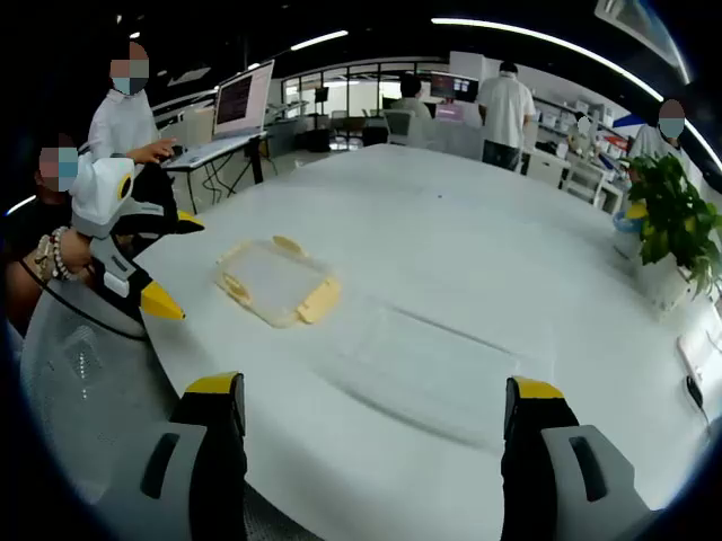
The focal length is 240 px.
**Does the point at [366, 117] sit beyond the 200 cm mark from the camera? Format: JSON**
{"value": true}

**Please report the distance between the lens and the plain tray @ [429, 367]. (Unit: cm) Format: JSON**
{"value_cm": 20.7}

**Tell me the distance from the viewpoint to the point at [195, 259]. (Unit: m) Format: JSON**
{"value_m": 0.338}

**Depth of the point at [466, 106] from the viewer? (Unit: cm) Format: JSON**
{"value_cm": 257.4}

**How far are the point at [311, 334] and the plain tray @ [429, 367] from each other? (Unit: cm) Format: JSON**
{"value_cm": 12.2}

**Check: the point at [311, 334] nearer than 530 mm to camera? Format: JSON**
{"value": true}

